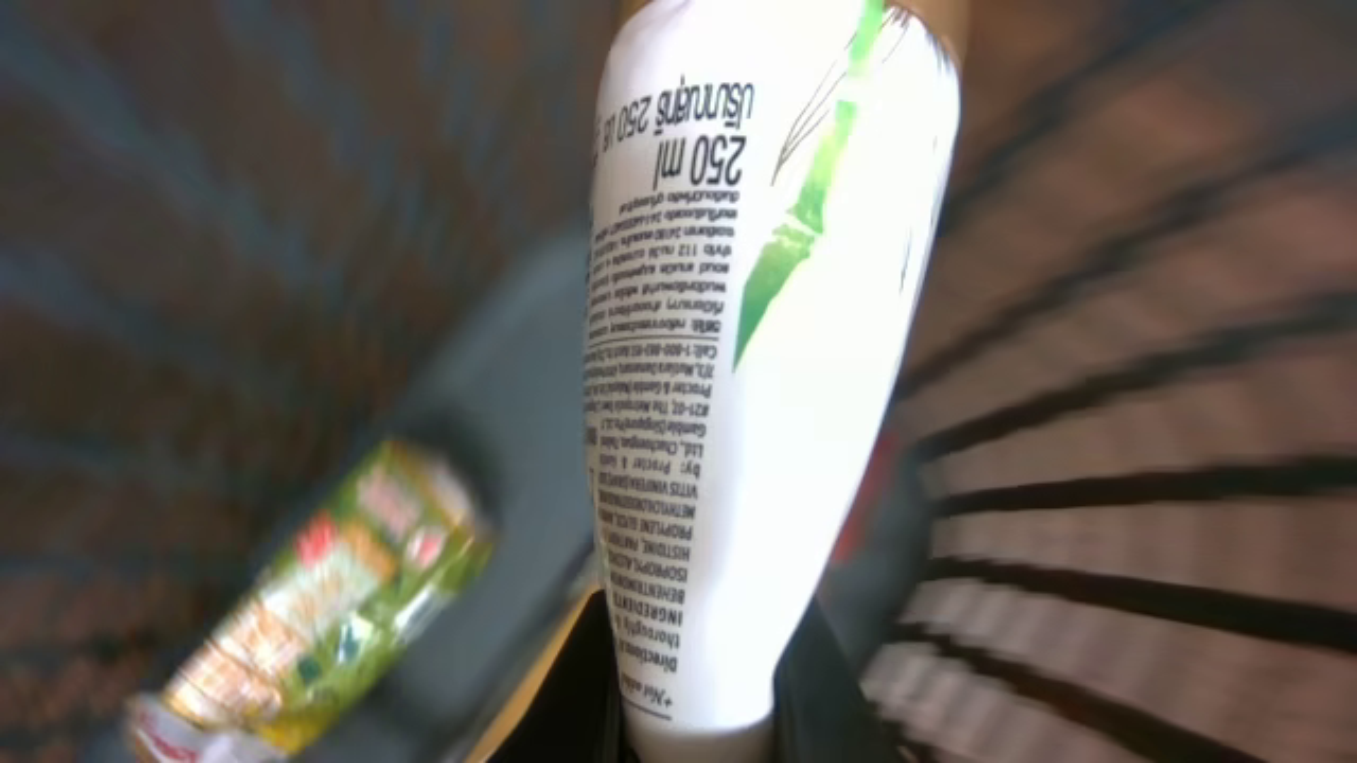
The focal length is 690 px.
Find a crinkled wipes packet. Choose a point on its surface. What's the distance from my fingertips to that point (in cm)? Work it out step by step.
Where the fingertips would meet: pixel (674, 627), depth ≈ 9.5 cm
Crinkled wipes packet: pixel (389, 549), depth ≈ 23.8 cm
Forward = object depth − fingertip depth = 23.8 − 9.5 = 14.3 cm
Right of the fingertips ≈ -10.1 cm
Down from the fingertips ≈ 2.4 cm
Distance = √(forward² + right² + down²) = √(14.3² + (-10.1)² + 2.4²) = 17.7 cm
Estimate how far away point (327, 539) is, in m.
0.235
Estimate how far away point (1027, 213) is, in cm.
17.2
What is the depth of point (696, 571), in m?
0.070
